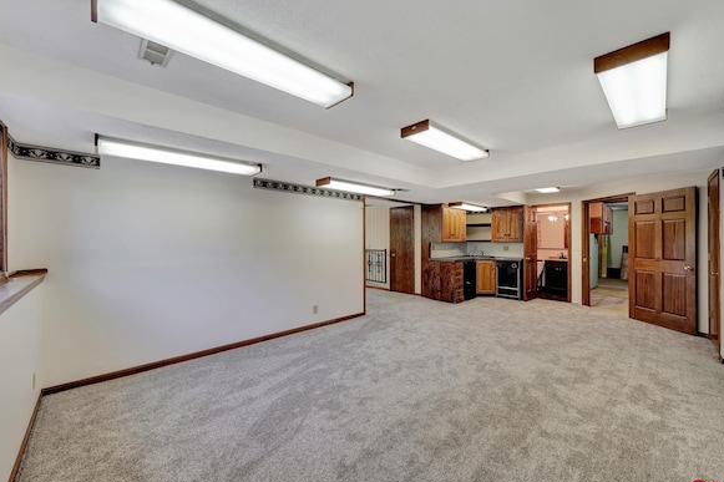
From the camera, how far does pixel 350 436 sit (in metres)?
2.16

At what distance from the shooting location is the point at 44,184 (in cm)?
279

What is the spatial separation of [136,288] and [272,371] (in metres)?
1.66

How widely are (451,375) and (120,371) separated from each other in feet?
10.9

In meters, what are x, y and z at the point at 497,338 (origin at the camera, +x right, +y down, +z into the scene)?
(1.87, 1.33, 4.15)

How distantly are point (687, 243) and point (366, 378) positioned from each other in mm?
4945

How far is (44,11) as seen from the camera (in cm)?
143

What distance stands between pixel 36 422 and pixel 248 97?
2.90 metres

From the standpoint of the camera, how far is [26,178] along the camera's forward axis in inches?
107

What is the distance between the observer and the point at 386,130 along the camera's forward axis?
2895mm

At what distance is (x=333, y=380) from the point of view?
2996 millimetres

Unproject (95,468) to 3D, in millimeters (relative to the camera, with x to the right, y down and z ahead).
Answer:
(-1616, 1384, 1913)

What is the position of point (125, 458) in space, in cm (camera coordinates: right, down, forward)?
(-150, 138, 199)

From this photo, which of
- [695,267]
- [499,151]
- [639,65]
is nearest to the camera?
[639,65]

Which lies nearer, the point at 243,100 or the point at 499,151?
the point at 243,100

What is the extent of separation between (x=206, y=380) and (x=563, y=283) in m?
7.39

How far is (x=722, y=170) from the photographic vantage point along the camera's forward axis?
3.30 meters

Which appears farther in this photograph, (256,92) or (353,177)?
(353,177)

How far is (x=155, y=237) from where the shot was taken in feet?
11.0

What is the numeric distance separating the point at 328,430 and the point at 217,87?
2557 mm

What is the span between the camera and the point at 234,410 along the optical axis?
2.52m

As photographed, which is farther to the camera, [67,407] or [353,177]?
[353,177]

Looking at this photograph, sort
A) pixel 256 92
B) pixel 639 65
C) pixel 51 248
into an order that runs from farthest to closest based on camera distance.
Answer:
1. pixel 51 248
2. pixel 256 92
3. pixel 639 65
